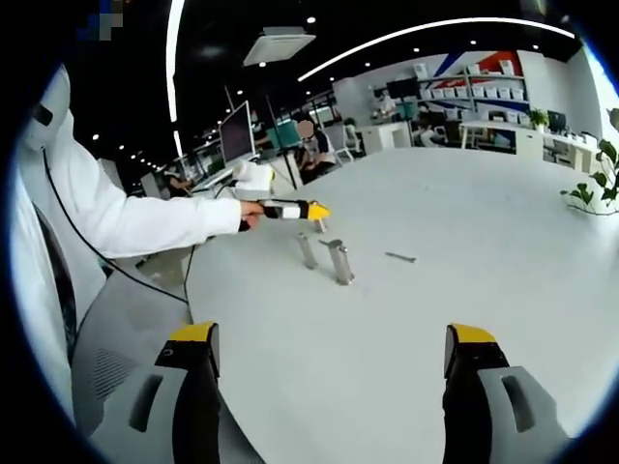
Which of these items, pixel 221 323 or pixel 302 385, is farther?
pixel 221 323

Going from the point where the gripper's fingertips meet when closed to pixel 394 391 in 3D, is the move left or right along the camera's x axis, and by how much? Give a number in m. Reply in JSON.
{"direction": "right", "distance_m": 0.061}

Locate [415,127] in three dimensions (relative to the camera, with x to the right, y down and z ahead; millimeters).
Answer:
(1880, -2213, 3434)

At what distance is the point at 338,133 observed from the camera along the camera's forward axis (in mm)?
2675

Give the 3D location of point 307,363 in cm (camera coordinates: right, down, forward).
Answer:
(-1.7, 13.8, 19.0)

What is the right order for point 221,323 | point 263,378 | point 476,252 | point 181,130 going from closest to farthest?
point 263,378
point 476,252
point 221,323
point 181,130

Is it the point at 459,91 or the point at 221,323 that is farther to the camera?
the point at 459,91

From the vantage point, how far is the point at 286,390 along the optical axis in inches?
6.52

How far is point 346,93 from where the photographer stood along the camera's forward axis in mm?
4886

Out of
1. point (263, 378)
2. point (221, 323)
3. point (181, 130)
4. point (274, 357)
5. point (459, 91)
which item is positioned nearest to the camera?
point (263, 378)

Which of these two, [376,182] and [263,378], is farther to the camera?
[376,182]

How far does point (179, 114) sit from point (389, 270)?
5.22 m

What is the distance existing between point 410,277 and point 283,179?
212.8 cm

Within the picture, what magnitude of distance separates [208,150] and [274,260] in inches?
208.89

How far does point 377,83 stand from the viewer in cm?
430.1

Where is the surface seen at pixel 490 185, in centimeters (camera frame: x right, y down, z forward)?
(45.4, -13.8, 40.3)

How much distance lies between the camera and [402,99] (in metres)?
3.10

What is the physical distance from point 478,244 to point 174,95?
471.3cm

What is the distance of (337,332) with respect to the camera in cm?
21.8

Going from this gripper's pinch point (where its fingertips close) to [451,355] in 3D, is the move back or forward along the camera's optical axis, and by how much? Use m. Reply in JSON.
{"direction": "back", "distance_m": 0.052}

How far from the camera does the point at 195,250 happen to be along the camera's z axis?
0.56 m

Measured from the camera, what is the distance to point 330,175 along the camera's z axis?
0.83 metres

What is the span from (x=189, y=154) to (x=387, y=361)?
18.415 feet

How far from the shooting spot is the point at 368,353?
0.18m

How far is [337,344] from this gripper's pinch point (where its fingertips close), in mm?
98

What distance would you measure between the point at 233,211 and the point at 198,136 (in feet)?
17.48

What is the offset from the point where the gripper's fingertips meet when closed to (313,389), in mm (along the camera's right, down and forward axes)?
(-13, 90, 37)
